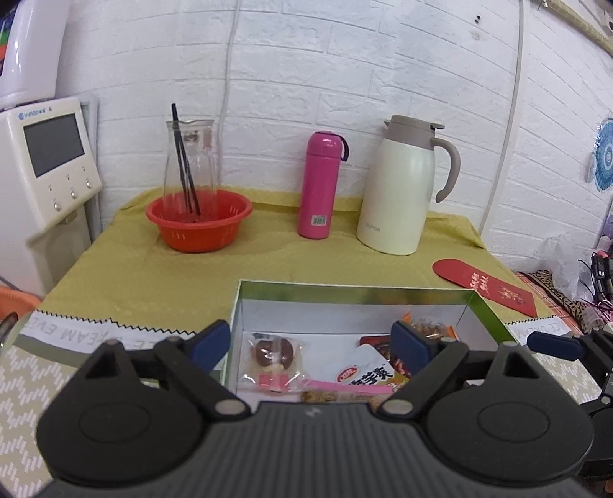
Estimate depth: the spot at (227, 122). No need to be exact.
49 cm
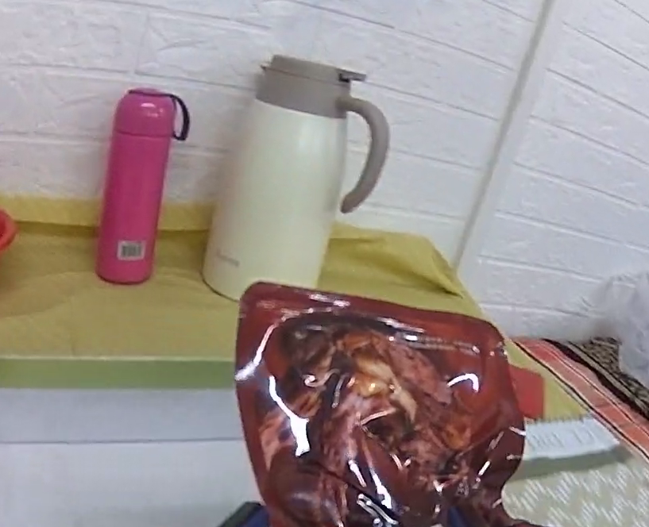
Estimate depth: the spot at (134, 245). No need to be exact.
60 cm
